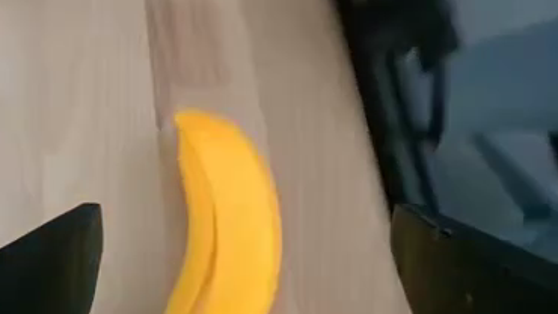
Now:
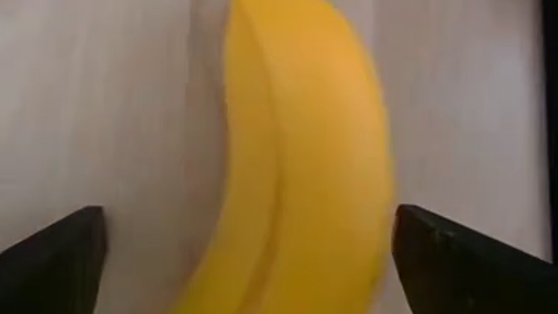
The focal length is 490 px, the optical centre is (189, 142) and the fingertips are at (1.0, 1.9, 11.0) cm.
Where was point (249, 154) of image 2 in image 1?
[202, 216]
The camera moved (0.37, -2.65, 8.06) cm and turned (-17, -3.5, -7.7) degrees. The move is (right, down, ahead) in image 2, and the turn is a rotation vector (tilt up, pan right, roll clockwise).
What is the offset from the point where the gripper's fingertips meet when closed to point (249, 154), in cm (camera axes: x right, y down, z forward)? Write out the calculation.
In image 1: (202, 216)
Lens distortion: small
Without the rotation = (202, 216) rotated by (17, 3.5, 7.7) degrees = (232, 73)
Shift in y = 73 − 154 = -81 px
Pixels from centre = 73 − 142 = -69 px
Depth = (focal length × move down − pixels from centre × move ahead) / shift = (490 × (-2.65) − (-69) × 8.06) / (-81) = (-1298.5 − (-556.14)) / (-81) = -742.36 / (-81) = 9.2 cm
Right of the camera = (x − centre x) × depth / focal length = (249 − 189) × 9.2 / 490 = 1.1 cm
Down from the camera = (y − centre y) × depth / focal length = (154 − 142) × 9.2 / 490 = 0.2 cm
Offset = (right, down, depth) − fingertips = (1.1, 0.2, 9.2) − (1.0, 1.9, 11.0) = (0.1, -1.7, -1.8) cm
Would the fingertips close on that exact spot? no
